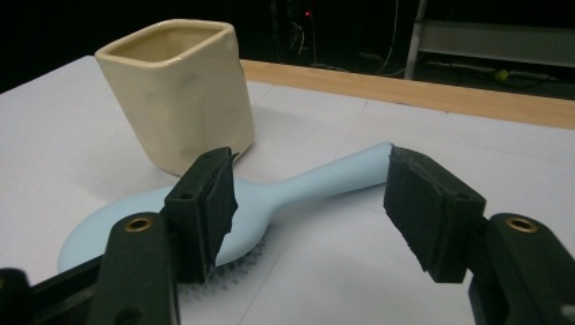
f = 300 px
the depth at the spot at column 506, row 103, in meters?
0.32m.
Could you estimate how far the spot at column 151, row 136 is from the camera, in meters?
0.22m.
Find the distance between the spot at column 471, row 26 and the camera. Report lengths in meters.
1.27m.
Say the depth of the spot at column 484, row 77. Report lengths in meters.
1.64m.
